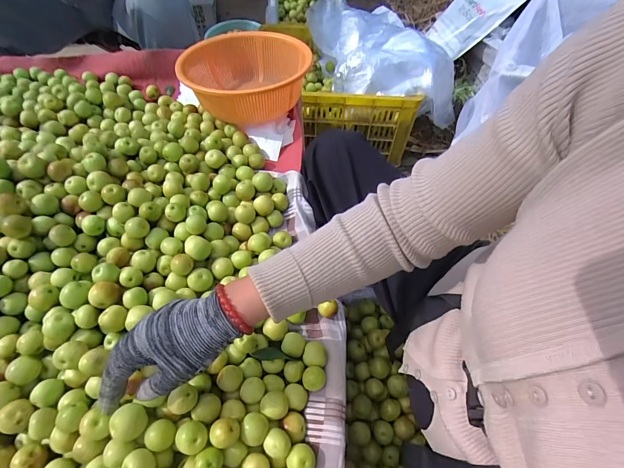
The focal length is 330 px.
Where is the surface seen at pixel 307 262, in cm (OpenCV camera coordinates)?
(-0.4, 2.8, 32.0)

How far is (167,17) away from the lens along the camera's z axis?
87.3 cm

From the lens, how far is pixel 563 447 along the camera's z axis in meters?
0.17

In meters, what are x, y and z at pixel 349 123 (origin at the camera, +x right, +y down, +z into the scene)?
(0.116, -0.347, 1.020)

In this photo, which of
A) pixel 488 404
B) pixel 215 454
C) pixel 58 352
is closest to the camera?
pixel 488 404

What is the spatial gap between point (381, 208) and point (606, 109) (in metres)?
0.19

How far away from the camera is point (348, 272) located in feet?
1.07

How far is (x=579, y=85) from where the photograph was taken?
0.574 feet

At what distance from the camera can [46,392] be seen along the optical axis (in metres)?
0.41

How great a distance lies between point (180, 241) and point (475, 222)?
0.42 metres

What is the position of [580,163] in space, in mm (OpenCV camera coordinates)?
(147, -39, 178)

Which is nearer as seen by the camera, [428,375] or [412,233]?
[412,233]

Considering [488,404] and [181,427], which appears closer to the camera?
[488,404]

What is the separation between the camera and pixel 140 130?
0.66 metres

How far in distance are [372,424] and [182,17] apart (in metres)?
1.09

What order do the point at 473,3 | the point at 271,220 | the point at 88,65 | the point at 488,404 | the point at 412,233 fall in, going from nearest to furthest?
the point at 488,404, the point at 412,233, the point at 271,220, the point at 88,65, the point at 473,3

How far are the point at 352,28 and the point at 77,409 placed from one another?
114.1 centimetres

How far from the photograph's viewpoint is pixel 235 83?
2.746 ft

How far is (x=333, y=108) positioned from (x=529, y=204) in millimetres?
853

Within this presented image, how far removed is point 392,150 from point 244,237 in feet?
2.31

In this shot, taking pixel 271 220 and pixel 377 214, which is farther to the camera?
pixel 271 220

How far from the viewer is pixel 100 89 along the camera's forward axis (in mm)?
792

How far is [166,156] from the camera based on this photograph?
0.62m
